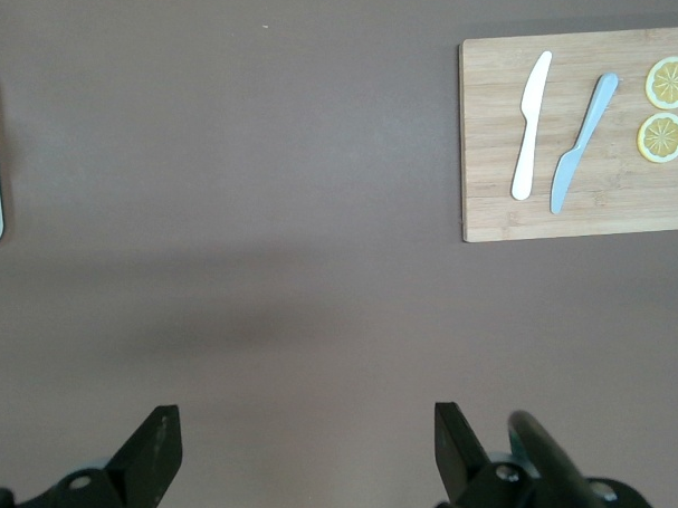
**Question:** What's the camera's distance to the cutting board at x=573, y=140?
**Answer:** 51.5cm, roughly.

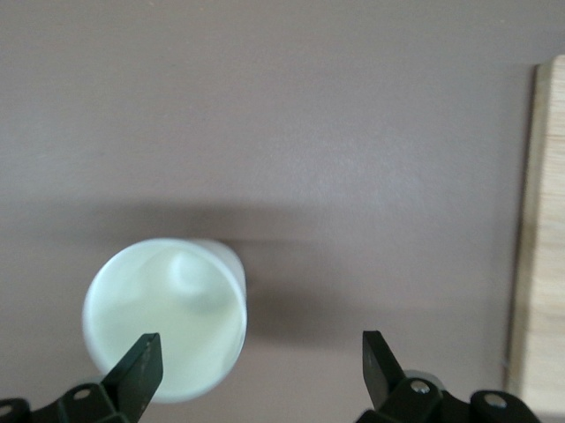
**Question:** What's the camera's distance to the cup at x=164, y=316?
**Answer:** 21.0cm, roughly.

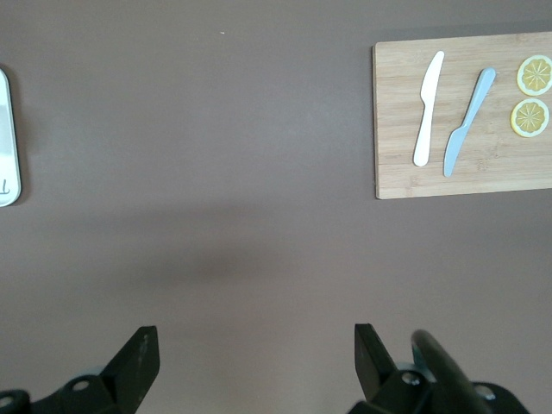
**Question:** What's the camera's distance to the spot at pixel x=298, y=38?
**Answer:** 50.5cm, roughly.

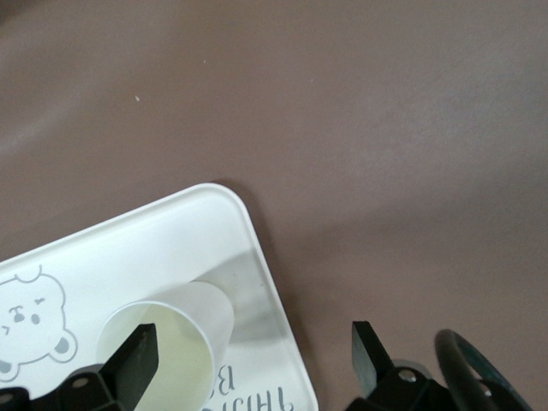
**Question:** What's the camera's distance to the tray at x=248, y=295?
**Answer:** 26.9cm, roughly.

